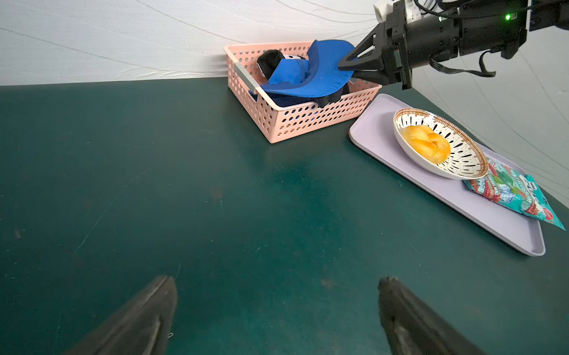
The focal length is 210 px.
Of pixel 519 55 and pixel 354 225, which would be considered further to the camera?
pixel 519 55

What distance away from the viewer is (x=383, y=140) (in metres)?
0.482

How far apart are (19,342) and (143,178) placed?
17.8 centimetres

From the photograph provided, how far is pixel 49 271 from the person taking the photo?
214 millimetres

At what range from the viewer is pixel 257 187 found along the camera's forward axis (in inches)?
13.25

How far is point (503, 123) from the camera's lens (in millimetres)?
598

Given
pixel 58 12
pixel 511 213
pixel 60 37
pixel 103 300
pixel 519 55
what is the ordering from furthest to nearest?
pixel 519 55
pixel 511 213
pixel 60 37
pixel 58 12
pixel 103 300

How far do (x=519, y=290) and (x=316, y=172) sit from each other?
0.340m

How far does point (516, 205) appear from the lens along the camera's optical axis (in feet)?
1.417

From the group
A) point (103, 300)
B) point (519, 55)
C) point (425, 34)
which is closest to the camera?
point (103, 300)

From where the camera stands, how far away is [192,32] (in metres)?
0.416

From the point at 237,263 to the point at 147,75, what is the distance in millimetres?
411

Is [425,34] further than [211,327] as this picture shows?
Yes

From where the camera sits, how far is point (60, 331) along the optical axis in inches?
7.62

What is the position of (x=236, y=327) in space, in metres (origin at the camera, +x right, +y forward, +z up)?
(-0.051, 0.230, -0.146)

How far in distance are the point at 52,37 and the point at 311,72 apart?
0.421 m

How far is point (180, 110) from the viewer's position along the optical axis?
393 mm

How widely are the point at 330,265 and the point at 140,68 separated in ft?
1.599

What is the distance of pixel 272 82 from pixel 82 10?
0.316m

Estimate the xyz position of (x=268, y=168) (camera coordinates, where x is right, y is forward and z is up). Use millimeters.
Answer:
(-28, 364, 15)

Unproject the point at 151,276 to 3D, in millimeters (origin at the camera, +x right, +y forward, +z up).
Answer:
(-147, 235, -101)

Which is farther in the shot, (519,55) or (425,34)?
(519,55)

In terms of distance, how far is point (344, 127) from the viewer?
488 mm
